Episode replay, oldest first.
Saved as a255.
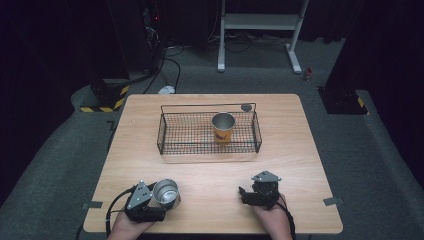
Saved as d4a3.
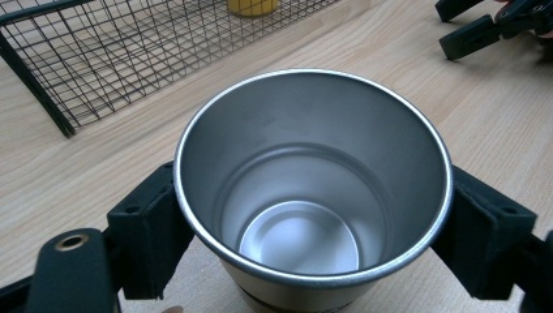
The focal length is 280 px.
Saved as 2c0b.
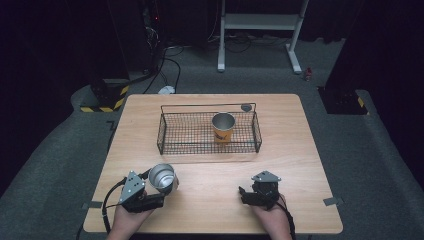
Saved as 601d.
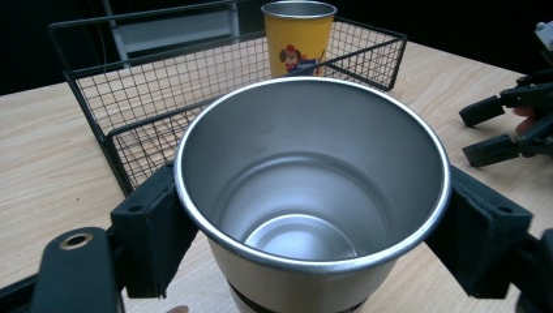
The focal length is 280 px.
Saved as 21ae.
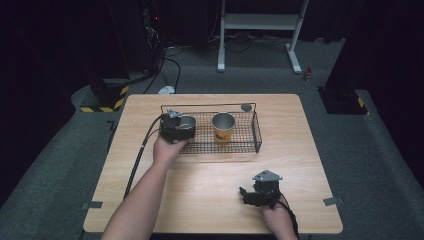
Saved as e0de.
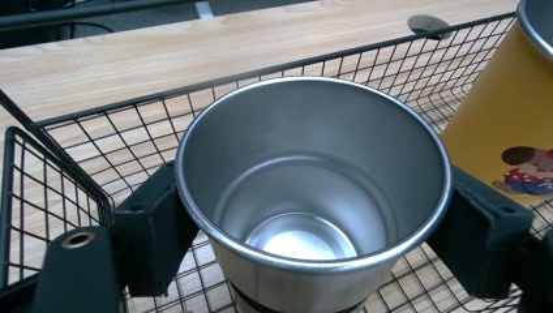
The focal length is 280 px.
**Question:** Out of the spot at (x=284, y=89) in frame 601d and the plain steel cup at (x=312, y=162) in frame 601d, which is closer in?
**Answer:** the spot at (x=284, y=89) in frame 601d

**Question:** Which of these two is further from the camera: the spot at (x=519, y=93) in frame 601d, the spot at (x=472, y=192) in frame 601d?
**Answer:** the spot at (x=519, y=93) in frame 601d

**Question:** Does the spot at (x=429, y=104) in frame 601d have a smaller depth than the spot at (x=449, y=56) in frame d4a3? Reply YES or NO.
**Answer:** NO

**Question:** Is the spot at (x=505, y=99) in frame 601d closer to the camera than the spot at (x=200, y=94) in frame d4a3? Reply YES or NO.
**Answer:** NO

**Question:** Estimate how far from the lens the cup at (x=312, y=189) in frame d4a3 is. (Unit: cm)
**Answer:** 13.4 centimeters

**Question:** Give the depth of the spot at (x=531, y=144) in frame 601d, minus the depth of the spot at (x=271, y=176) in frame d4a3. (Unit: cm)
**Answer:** 11.6 centimeters

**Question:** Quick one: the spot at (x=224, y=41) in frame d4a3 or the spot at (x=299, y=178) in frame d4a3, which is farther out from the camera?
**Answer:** the spot at (x=224, y=41) in frame d4a3

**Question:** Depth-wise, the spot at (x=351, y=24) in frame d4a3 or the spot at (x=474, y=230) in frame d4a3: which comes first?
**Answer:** the spot at (x=474, y=230) in frame d4a3

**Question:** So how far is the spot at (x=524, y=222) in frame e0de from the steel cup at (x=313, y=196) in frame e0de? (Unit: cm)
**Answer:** 8.2 centimeters

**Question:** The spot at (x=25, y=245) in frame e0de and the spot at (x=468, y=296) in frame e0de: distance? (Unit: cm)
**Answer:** 26.2 centimeters

